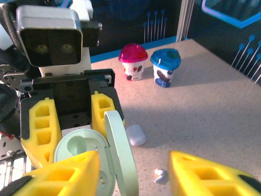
In the wrist camera's image, what's the vertical gap between the raised lid at [122, 151] and the gripper's pointing direction? Answer in a sentence. From the hand camera's perspective, the raised lid at [122, 151] is offset from the gripper centerline by 0.007 m up.
The raised lid at [122, 151] sideways from the fingers: how far? Answer in a sentence. The side-to-side move that centers the gripper on the raised lid at [122, 151] is 0.006 m left.
How far left/right must the TCP travel to sit in line with the small white rounded case at [136, 134]? Answer in a sentence. The sideways correction needed to align the end effector with the small white rounded case at [136, 134] is 0.010 m right.
remaining TCP advance to the small white rounded case at [136, 134]? Answer in a sentence. The forward offset of the small white rounded case at [136, 134] from the gripper's fingertips along the gripper's pointing direction is 0.264 m.
